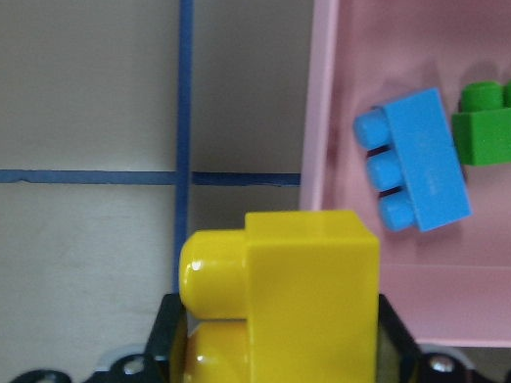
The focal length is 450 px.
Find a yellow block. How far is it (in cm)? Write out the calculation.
Position in the image: (297, 274)
Opposite edges: (182, 297), (377, 297)
Span in the image = 377 − 182 = 195 px
True span ≈ 6.1 cm
Depth = focal length × true span ÷ span in the image = 450 × 6.1 ÷ 195 = 14.1 cm
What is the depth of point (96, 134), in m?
0.327
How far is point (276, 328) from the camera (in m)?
0.142
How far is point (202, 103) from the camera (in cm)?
32.7
